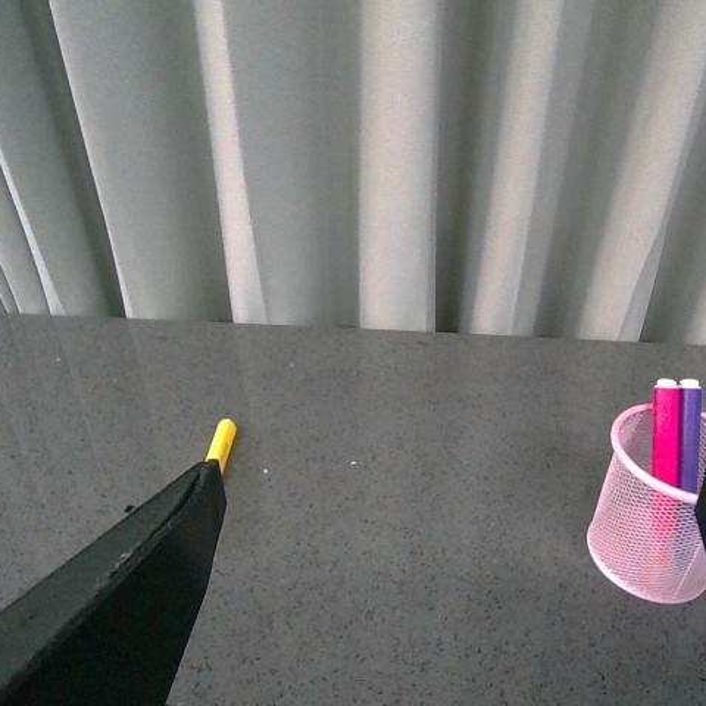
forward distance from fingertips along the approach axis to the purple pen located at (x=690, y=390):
223 mm
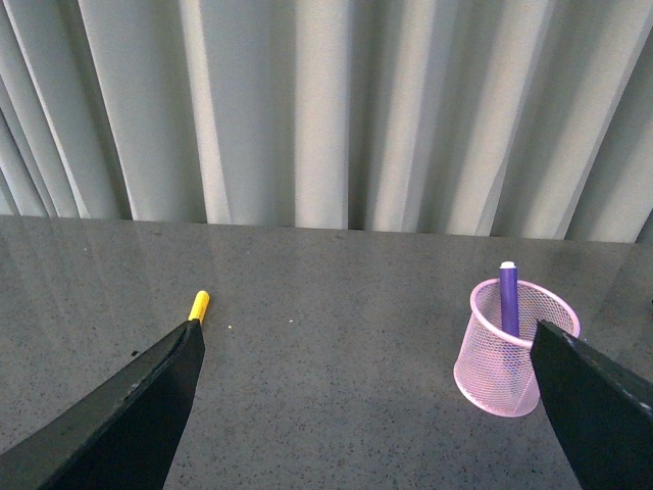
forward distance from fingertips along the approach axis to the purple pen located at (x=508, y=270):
233 mm
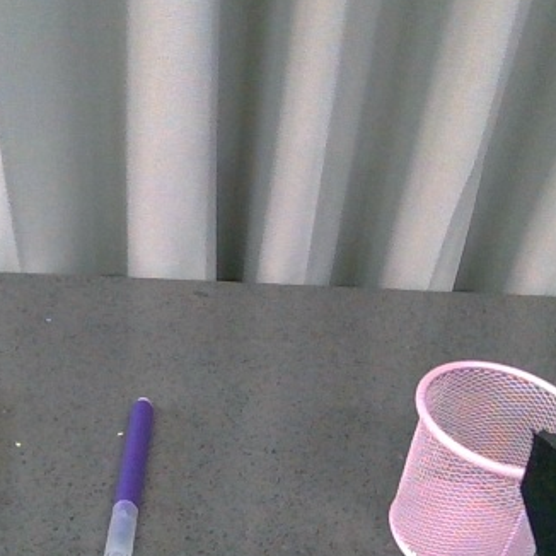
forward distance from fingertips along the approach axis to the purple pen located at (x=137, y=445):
270 mm
